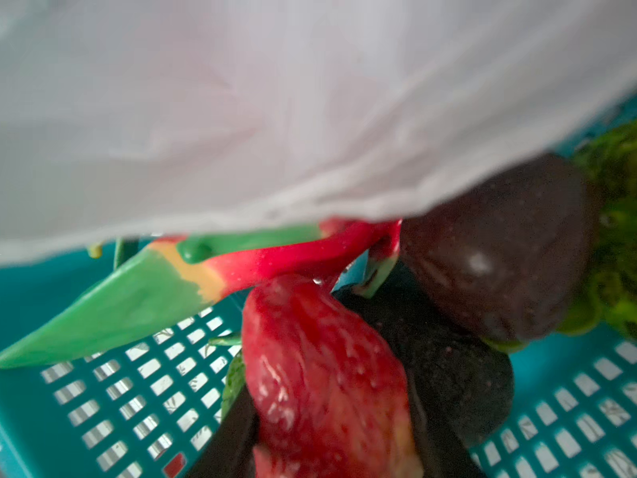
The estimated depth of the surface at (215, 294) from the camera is ten centimetres.
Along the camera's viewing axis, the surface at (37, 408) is twelve centimetres out.
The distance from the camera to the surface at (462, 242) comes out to seven centimetres.
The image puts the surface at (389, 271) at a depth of eleven centimetres.
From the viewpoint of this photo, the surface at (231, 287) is ten centimetres away.
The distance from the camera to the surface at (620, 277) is eight centimetres.
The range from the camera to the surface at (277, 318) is seven centimetres.
